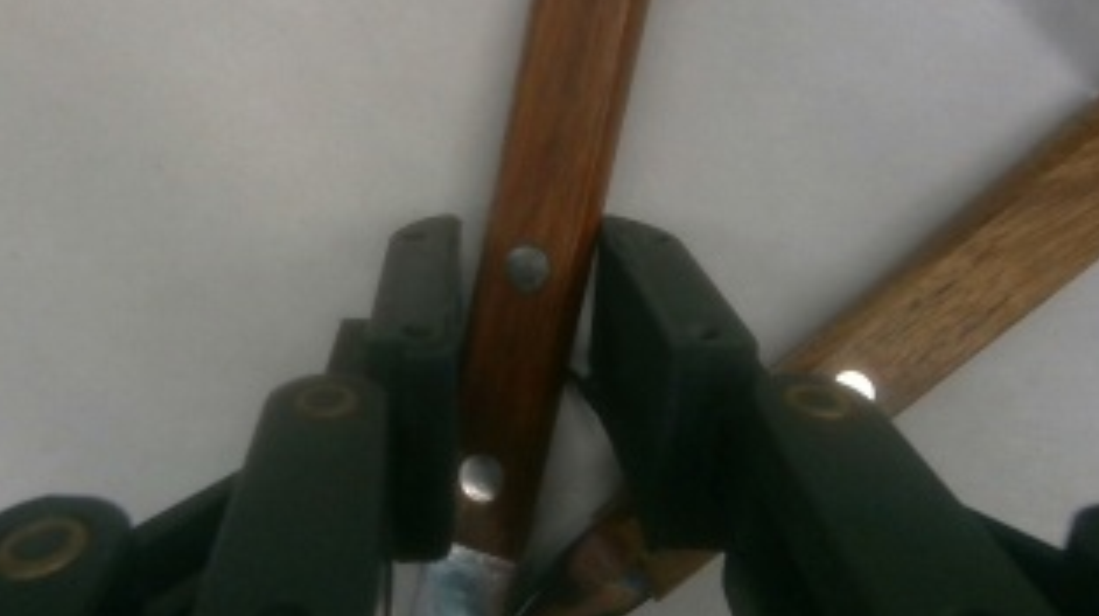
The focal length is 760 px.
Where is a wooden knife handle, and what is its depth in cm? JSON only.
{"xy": [565, 99], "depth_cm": 8.6}
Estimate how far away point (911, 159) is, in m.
0.113
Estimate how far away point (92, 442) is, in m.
0.111
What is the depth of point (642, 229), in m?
0.089
